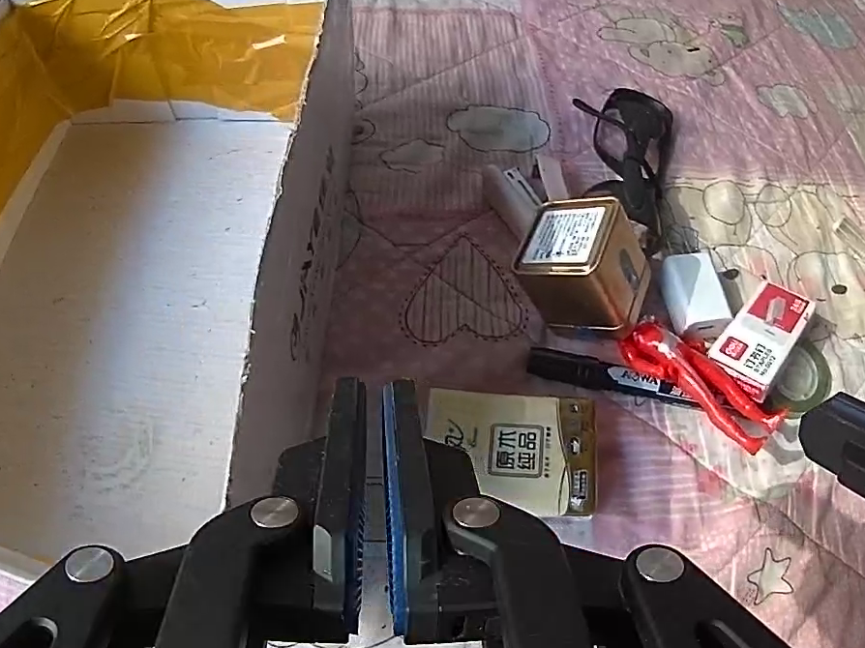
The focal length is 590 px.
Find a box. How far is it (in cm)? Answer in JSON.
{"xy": [582, 268], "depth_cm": 24.6}
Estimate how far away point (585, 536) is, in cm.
22.8
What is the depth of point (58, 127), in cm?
39.0
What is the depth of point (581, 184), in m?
0.350
